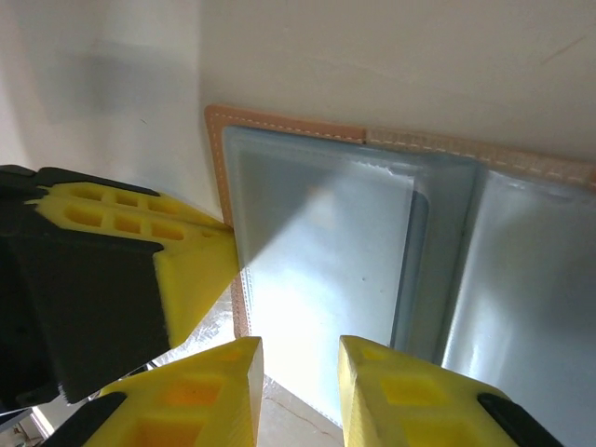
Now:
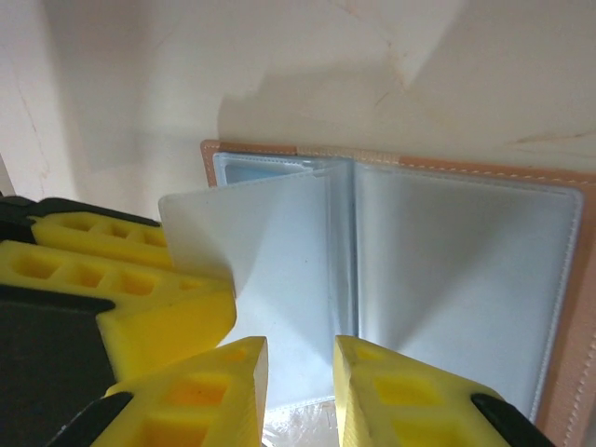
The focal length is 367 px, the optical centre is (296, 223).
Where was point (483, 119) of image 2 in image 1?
out of view
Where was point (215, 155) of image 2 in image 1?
[226, 129]
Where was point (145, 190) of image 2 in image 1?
[117, 163]
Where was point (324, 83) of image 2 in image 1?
[444, 20]
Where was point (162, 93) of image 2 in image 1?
[138, 27]
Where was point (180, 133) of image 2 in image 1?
[166, 90]
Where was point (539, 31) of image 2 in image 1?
out of view
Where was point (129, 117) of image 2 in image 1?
[91, 61]
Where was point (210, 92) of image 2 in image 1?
[217, 29]
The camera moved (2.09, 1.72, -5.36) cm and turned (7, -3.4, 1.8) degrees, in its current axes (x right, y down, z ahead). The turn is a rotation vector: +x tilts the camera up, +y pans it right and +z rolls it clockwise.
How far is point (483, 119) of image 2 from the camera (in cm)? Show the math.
Match in image 1: out of view, so can't triangulate
Depth by eye ≈ 9.5 cm
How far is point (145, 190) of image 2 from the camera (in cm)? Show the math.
Match in image 1: (117, 163)
Lens distortion: small
Without the rotation = (117, 163) rotated by (-7, 3.4, -1.8) degrees = (144, 214)
Disparity in y = 214 - 190 = 24 px
Pixels from centre = 214 - 223 = -9 px
Depth = (focal length × move down - pixels from centre × move ahead) / disparity = (367 × 1.72 - (-9) × (-5.36)) / 24 = (631.24 - 48.24) / 24 = 583 / 24 = 24.3 cm
